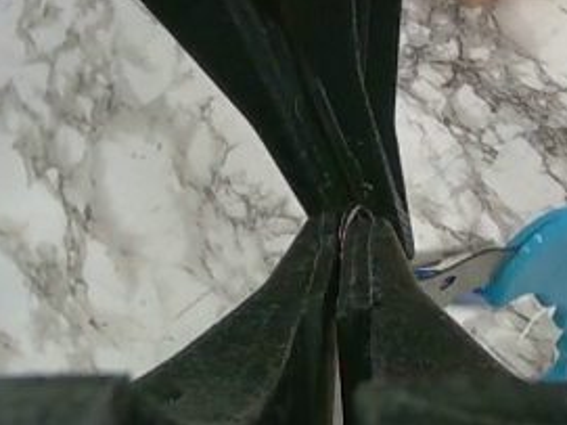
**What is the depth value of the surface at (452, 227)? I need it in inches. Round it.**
21 in

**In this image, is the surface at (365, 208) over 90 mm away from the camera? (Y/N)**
Y

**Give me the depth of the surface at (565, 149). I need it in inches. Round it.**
21 in

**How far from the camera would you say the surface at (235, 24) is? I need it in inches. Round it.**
5 in

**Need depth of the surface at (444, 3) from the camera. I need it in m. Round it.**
0.62 m

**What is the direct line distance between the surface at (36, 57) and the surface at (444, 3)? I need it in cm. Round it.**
35 cm

